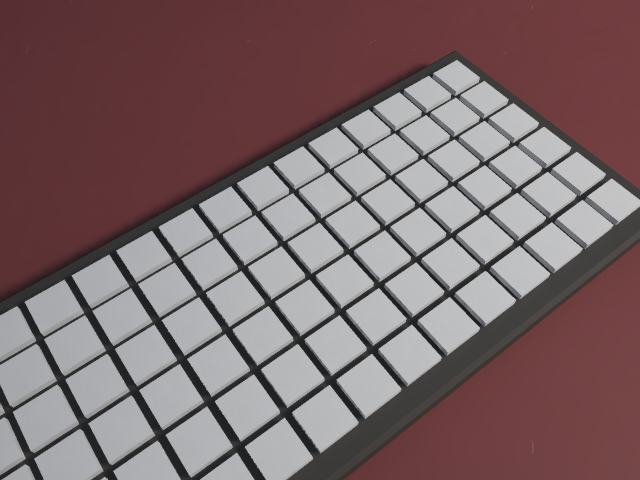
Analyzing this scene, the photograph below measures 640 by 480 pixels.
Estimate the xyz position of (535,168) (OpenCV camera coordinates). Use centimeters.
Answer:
(9.4, -3.1, 25.7)

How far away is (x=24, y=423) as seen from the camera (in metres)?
0.198

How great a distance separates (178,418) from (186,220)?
8.1 centimetres

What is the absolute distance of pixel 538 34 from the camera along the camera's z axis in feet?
1.087

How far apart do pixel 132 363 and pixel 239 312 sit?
0.042 metres

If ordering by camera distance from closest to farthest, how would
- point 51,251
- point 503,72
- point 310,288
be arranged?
point 310,288
point 51,251
point 503,72

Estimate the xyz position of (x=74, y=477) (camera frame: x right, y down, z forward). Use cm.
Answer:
(-7.9, 7.6, 18.9)

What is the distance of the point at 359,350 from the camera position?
0.212 metres

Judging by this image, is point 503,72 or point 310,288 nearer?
point 310,288

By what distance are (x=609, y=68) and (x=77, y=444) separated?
30.9cm

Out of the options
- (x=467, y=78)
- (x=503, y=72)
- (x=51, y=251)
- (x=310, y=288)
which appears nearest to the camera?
(x=310, y=288)

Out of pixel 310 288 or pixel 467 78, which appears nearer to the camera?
pixel 310 288

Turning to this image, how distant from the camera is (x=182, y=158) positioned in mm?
284

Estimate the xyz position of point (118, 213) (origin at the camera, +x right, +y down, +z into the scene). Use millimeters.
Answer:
(-91, -12, 266)

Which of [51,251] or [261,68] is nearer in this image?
[51,251]

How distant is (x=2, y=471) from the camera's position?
0.191 m

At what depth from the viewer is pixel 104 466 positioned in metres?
0.193

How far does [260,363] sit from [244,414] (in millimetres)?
20

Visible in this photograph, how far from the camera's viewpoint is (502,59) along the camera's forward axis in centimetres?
32.0

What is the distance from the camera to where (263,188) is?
0.252 meters

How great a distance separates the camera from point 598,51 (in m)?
0.323

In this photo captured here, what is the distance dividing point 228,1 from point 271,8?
27 millimetres

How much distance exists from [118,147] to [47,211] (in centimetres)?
4.6
